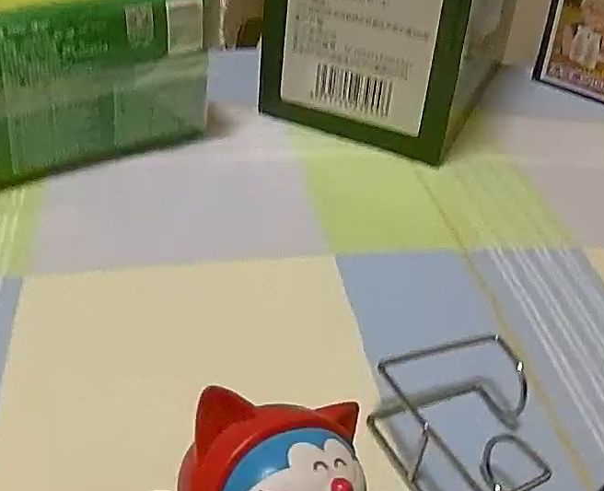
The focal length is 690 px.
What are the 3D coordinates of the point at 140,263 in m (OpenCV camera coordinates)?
(-0.075, 0.008, 0.313)

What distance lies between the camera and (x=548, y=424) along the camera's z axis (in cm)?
25.9

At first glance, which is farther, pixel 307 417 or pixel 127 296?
pixel 127 296

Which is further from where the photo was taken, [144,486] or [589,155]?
[589,155]

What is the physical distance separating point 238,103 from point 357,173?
113mm

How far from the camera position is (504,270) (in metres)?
0.342

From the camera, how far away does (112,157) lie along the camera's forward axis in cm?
38.8

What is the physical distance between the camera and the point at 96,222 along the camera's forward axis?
0.336 metres

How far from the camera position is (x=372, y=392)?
263 millimetres

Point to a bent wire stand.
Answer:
[463,433]

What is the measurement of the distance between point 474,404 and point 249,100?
28.5 cm

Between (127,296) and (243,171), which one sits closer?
(127,296)

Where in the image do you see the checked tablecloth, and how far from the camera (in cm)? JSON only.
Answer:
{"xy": [127, 309], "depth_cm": 28.6}

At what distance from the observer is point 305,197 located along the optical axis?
37.4 cm

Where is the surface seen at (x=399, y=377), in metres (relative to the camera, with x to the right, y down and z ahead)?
(0.039, 0.052, 0.271)

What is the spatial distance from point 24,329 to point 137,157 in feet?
0.496

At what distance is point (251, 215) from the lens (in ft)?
1.163

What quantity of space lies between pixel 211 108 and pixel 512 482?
31.9 centimetres

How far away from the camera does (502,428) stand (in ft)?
0.835
